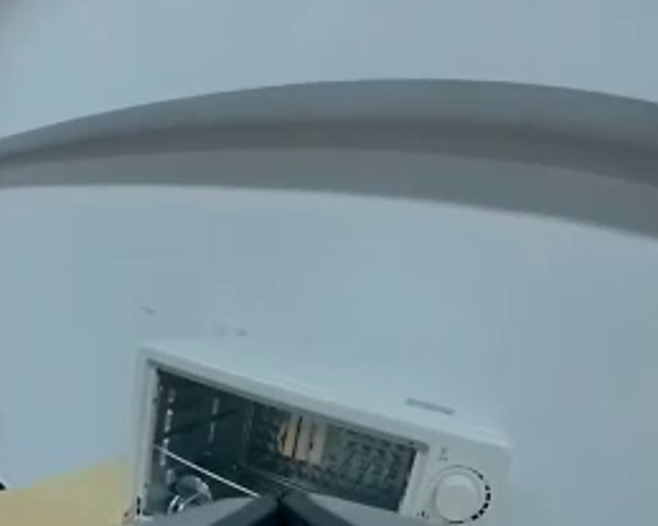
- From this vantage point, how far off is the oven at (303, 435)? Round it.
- 49 centimetres.
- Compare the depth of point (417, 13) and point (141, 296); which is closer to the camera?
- Point (417, 13).
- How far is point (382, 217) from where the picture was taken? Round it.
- 77 centimetres.
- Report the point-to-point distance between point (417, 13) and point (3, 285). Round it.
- 174 centimetres.
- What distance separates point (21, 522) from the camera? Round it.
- 34 centimetres.
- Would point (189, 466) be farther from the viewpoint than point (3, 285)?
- No.
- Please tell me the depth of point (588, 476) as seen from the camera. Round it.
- 55 centimetres.
